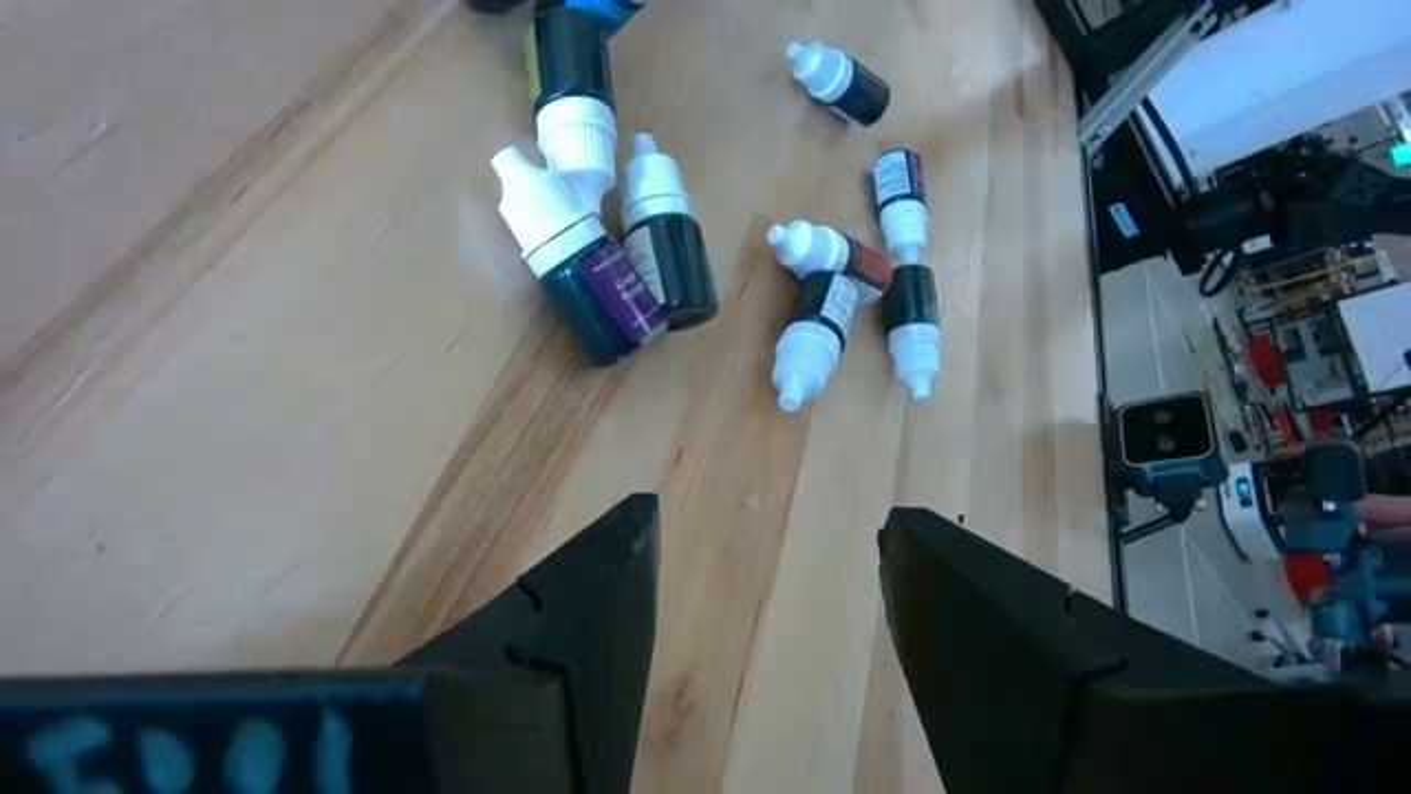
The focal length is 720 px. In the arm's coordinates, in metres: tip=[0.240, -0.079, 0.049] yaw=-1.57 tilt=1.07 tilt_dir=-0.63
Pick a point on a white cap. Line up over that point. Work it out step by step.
White cap: pixel (576, 122)
Spot straight below the gripper: (652, 557)
Error right in the picture ~ -0.034 m
Error up in the picture ~ 0.070 m
Picture right, in the arm's axes = (cos(yaw), sin(yaw)) = (cos(-1.57), sin(-1.57)) = (0.001, -1.000)
Picture up, in the arm's axes = (-sin(yaw), cos(yaw)) = (1.000, 0.001)
Move = error right * picture right + error up * picture up = -0.034 * (0.001, -1.000) + 0.070 * (1.000, 0.001) = (0.070, 0.034) m
Goal = tip + move = (0.240, -0.079) + (0.070, 0.034) = (0.310, -0.045) m
Length of the move = sqrt(0.070**2 + 0.034**2) = 0.078 m
Lined up to begin with (within 0.02 m)? 0.078 >= 0.02, so no
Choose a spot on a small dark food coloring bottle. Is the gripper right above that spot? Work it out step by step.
Small dark food coloring bottle: pixel (576, 256)
Spot straight below the gripper: (652, 557)
Error right in the picture ~ -0.030 m
Error up in the picture ~ 0.042 m
Picture right, in the arm's axes = (cos(yaw), sin(yaw)) = (cos(-1.57), sin(-1.57)) = (0.001, -1.000)
Picture up, in the arm's axes = (-sin(yaw), cos(yaw)) = (1.000, 0.001)
Move = error right * picture right + error up * picture up = -0.030 * (0.001, -1.000) + 0.042 * (1.000, 0.001) = (0.042, 0.030) m
Goal = tip + move = (0.240, -0.079) + (0.042, 0.030) = (0.282, -0.049) m
Length of the move = sqrt(0.042**2 + 0.030**2) = 0.052 m
Lined up (within 0.02 m)? 0.052 >= 0.02, so no
